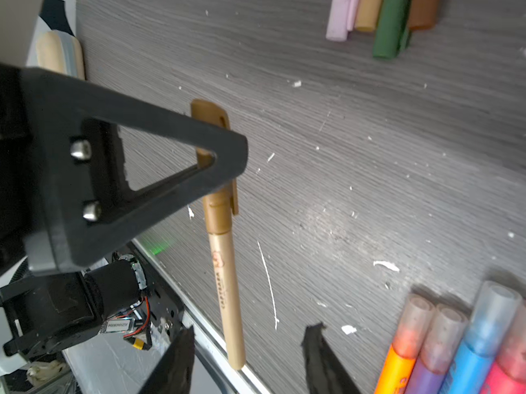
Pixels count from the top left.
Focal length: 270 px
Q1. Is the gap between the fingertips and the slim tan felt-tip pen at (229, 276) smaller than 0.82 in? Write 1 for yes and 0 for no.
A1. 0

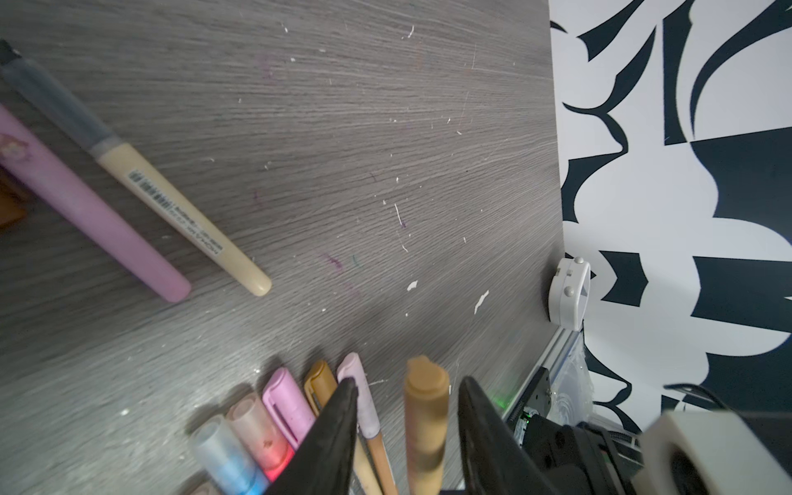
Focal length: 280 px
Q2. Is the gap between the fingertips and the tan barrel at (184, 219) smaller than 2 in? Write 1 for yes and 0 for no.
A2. 0

